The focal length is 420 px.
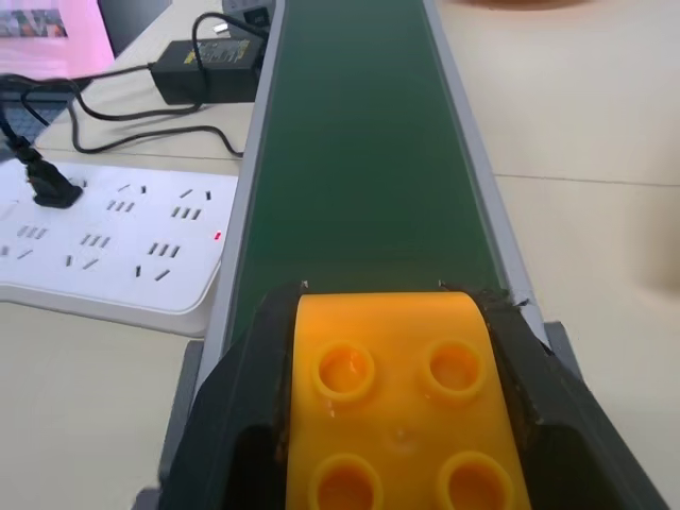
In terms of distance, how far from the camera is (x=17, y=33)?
2.457 feet

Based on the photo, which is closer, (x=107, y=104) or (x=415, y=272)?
(x=415, y=272)

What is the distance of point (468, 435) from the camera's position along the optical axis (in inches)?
2.45

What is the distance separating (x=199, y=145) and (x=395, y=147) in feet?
0.660

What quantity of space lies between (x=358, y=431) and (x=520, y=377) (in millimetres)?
26

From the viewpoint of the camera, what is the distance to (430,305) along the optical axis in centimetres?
7.7

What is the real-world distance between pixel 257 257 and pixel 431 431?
3.78 inches

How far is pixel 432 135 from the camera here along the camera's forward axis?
0.175 meters

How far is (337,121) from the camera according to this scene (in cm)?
19.0

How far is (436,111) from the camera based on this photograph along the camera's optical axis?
185 mm

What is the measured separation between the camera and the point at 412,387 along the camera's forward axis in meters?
0.066

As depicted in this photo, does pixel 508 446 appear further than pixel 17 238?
No

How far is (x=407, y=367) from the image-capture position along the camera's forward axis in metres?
0.068

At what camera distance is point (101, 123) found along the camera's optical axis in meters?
0.357

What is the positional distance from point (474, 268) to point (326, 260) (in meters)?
0.047

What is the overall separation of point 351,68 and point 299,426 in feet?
0.654

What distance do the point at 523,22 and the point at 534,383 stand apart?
1.334 feet

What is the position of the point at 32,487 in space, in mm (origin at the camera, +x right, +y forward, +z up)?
(-127, 171, -96)

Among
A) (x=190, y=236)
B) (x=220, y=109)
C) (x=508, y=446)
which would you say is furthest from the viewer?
(x=220, y=109)

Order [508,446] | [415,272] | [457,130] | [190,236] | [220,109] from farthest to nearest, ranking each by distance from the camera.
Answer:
[220,109], [190,236], [457,130], [415,272], [508,446]

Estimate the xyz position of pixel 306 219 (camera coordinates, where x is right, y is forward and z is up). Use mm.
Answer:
(-12, 153, 14)

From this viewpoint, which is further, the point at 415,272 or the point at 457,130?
the point at 457,130

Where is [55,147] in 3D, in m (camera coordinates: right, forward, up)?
(-0.236, 0.344, 0.091)
